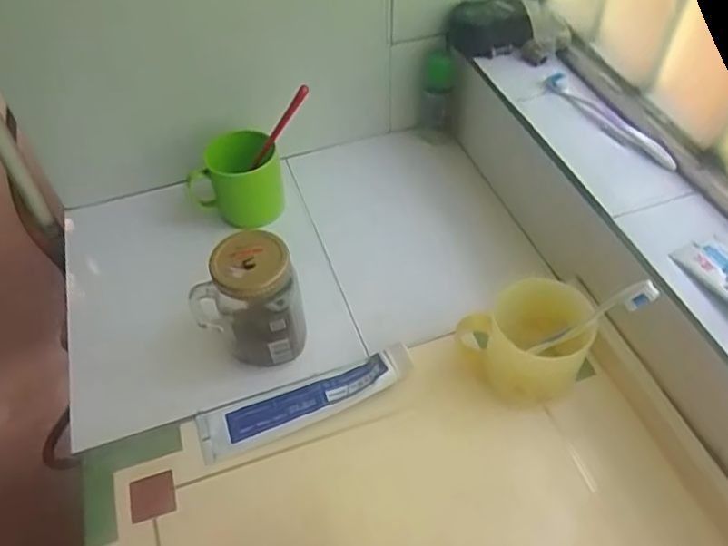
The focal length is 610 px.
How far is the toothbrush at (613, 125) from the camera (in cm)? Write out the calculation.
Opposite edges: (547, 76), (676, 167)
Actual span across the view ≈ 17.0 cm
Apparent span = sqrt((676 - 547)^2 + (167 - 76)^2) = 158 px
Depth = focal length * actual span / apparent span = 610 * 17.0 / 158 = 65.6 cm
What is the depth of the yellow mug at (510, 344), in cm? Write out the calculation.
Opposite edges: (455, 334), (597, 334)
Actual span across the view ≈ 13.4 cm
Apparent span = 597 - 455 = 142 px
Depth = focal length * actual span / apparent span = 610 * 13.4 / 142 = 57.6 cm
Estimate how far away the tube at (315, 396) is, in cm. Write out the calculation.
Opposite edges: (200, 440), (410, 365)
Actual span across the view ≈ 22.1 cm
Apparent span = sqrt((410 - 200)^2 + (440 - 365)^2) = 223 px
Depth = focal length * actual span / apparent span = 610 * 22.1 / 223 = 60.5 cm
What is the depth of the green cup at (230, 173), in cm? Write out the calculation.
Opposite edges: (242, 129), (242, 228)
Actual span across the view ≈ 12.4 cm
Apparent span = 228 - 129 = 99 px
Depth = focal length * actual span / apparent span = 610 * 12.4 / 99 = 76.4 cm
